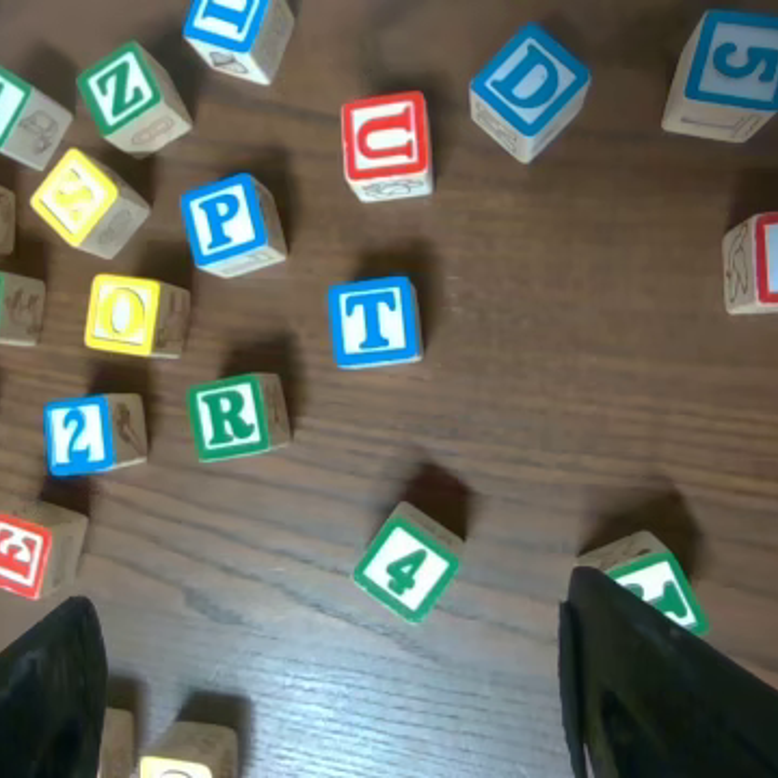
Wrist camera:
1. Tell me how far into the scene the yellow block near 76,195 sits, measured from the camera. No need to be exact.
28 centimetres
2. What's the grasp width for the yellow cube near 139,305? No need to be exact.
4 centimetres
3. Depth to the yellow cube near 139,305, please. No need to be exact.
28 centimetres
